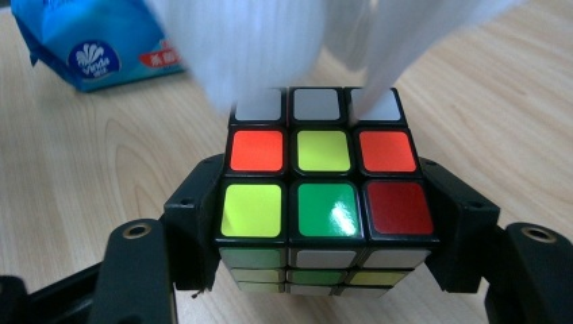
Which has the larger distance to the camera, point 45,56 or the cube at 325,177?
point 45,56
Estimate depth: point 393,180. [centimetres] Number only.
8.3
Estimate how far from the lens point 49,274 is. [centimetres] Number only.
15.9
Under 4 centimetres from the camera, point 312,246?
no
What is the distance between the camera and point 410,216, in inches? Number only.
3.0
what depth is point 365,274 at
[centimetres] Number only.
9.0
